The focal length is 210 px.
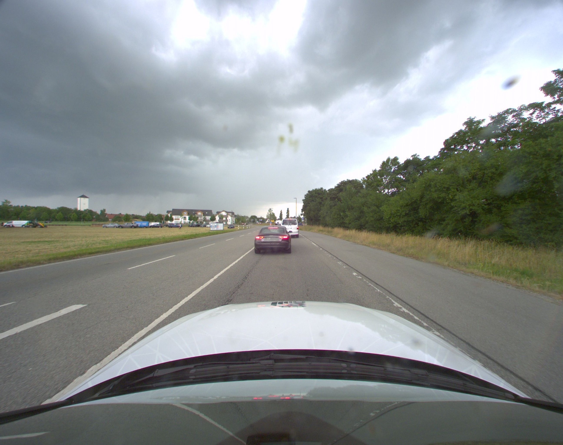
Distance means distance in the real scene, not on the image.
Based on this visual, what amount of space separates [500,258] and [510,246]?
268cm

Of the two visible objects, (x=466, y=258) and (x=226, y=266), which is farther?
(x=466, y=258)

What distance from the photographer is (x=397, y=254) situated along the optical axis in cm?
1087

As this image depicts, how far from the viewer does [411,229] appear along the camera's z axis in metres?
20.4

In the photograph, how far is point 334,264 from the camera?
7549 millimetres

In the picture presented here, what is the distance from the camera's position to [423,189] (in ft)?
53.4

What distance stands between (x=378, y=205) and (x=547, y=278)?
1926 cm

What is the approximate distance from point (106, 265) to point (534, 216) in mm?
20014

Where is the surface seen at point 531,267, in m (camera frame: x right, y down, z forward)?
(8.46, 1.57, 7.23)

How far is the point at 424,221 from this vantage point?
71.3 feet

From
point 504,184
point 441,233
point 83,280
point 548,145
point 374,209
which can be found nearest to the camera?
point 83,280

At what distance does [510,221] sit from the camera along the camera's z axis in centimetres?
1123

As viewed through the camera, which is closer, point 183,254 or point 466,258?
point 466,258

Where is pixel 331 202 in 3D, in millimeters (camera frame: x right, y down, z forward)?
(10632, -4303, 48758)

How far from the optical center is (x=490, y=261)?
26.9 feet

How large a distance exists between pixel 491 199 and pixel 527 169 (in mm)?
3690

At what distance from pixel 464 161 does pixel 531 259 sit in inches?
294

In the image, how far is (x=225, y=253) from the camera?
34.7ft

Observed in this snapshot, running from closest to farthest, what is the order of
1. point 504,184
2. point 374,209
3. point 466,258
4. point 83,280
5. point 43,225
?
point 83,280 → point 466,258 → point 504,184 → point 374,209 → point 43,225

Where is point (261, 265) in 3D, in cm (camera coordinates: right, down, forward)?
(-86, 157, 753)

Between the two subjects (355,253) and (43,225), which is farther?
(43,225)

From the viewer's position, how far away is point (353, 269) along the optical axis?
672 centimetres

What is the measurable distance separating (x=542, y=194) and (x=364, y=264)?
11.1 metres
